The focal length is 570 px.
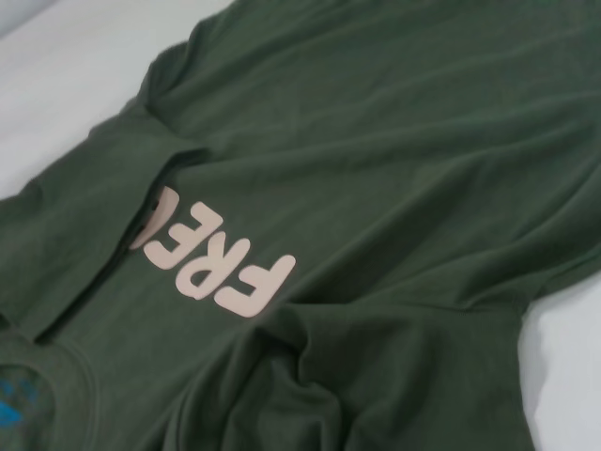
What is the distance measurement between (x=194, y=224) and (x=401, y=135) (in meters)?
0.154

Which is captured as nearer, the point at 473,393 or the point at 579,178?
the point at 473,393

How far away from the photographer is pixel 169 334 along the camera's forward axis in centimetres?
33.1

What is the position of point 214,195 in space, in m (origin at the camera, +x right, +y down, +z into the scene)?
(-0.065, -0.023, 0.404)

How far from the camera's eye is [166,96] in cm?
51.6

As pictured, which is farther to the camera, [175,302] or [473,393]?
[175,302]

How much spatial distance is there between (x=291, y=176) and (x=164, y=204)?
0.097 m

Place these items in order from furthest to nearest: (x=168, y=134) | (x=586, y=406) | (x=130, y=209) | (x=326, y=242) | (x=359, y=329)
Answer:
(x=168, y=134)
(x=130, y=209)
(x=326, y=242)
(x=359, y=329)
(x=586, y=406)

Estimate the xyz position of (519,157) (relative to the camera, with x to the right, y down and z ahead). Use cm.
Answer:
(12.8, -4.2, 34.2)

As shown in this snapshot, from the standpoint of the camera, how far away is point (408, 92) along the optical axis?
1.386ft

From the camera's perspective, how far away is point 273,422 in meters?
0.263

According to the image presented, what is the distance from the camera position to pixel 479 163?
1.135ft

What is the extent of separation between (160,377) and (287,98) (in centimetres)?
25.6

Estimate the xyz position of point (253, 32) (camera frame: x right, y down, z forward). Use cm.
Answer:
(-5.3, -19.6, 57.1)

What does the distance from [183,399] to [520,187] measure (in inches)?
8.49

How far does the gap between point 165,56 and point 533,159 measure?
1.197 feet

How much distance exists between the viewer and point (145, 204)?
40.6cm

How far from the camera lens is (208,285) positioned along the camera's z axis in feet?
1.150

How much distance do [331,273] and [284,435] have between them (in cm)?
8.7

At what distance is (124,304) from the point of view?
362mm

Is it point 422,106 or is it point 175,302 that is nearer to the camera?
point 175,302

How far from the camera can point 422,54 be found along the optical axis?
452mm

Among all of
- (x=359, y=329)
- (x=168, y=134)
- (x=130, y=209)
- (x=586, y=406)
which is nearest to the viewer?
(x=586, y=406)
